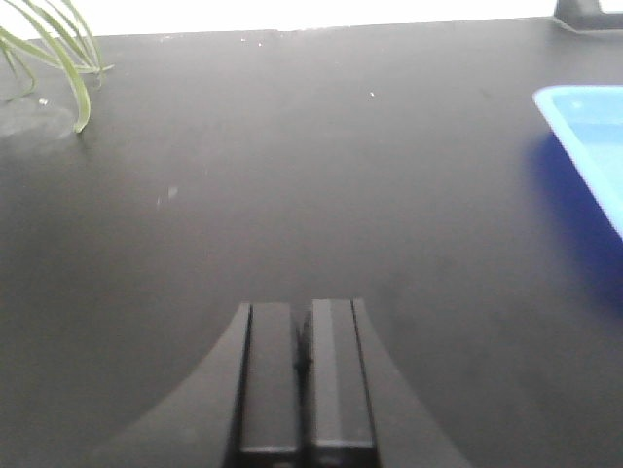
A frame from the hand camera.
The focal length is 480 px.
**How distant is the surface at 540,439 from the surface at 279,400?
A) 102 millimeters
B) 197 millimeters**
B

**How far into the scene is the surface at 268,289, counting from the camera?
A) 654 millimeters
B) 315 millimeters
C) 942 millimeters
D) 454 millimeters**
B

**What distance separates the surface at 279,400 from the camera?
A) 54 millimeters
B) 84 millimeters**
B

